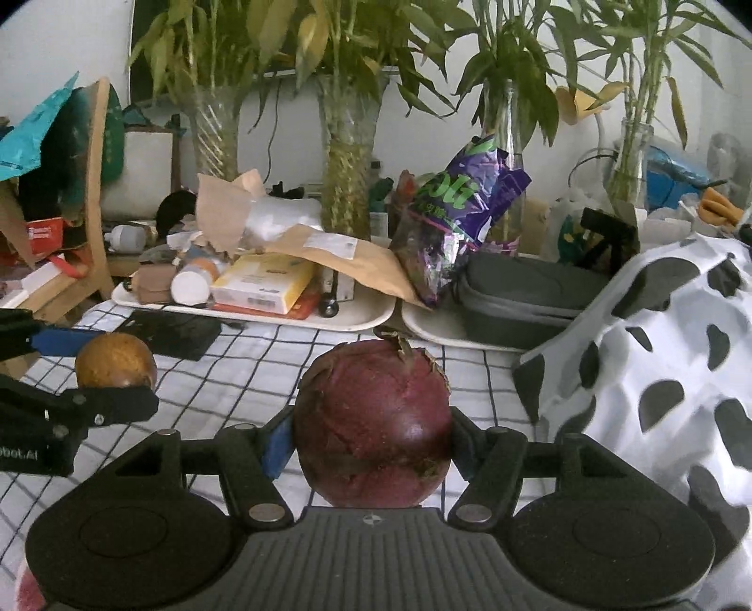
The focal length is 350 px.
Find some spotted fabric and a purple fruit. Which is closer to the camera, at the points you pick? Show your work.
Spotted fabric: pixel (658, 376), depth ≈ 21.0 cm
Purple fruit: pixel (374, 423), depth ≈ 10.5 cm
Compare the depths: 10.5 < 21.0
Answer: purple fruit
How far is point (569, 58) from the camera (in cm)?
42.9
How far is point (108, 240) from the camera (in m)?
0.761
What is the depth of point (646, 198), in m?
0.415
